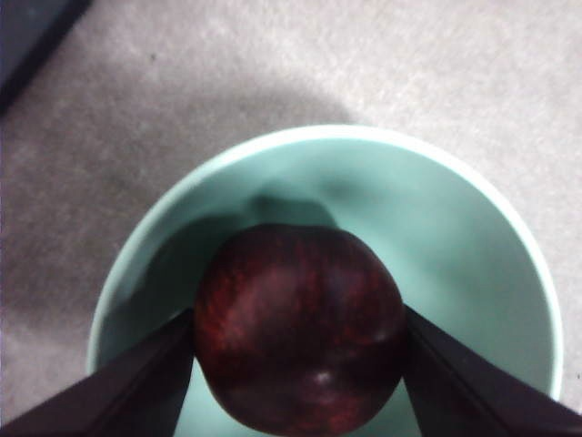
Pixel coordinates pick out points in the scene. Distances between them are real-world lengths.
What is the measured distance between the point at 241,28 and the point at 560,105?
5.21 inches

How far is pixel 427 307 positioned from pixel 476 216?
1.77 inches

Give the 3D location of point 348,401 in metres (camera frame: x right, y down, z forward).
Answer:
(0.012, 0.042, 0.096)

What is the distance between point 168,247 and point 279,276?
34mm

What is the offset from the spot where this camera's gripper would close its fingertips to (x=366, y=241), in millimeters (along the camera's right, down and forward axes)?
(25, -21, 33)

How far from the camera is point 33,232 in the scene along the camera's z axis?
147mm

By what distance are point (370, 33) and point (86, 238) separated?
130 millimetres

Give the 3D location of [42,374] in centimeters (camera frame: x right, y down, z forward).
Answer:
(-9.2, 5.6, 14.9)

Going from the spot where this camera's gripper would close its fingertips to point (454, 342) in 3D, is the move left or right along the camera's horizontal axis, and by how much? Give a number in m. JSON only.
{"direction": "right", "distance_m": 0.035}

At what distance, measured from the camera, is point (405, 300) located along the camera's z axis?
0.508 feet

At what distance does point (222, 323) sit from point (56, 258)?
0.08 meters

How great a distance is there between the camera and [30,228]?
0.15 metres

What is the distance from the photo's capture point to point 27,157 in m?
0.15

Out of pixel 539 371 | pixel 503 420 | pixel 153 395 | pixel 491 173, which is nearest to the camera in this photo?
pixel 503 420

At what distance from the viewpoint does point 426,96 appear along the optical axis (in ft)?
0.54

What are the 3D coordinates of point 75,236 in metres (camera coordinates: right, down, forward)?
(-0.079, 0.006, 0.149)

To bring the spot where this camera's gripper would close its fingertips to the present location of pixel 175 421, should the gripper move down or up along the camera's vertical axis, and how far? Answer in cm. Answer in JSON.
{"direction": "down", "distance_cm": 2.2}

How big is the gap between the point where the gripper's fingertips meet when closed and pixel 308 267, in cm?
2.8

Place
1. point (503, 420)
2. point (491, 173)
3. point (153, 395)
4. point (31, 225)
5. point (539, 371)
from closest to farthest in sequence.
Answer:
point (503, 420) → point (153, 395) → point (539, 371) → point (31, 225) → point (491, 173)

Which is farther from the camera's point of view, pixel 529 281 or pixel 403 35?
pixel 403 35

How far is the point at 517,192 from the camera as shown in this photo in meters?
0.17

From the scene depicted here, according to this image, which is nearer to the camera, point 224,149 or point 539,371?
point 539,371

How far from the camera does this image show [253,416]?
9.8 centimetres

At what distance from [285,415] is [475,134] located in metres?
0.13

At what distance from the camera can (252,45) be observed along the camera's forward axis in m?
0.15

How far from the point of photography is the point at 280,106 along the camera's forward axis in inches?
6.14

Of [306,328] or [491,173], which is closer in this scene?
[306,328]
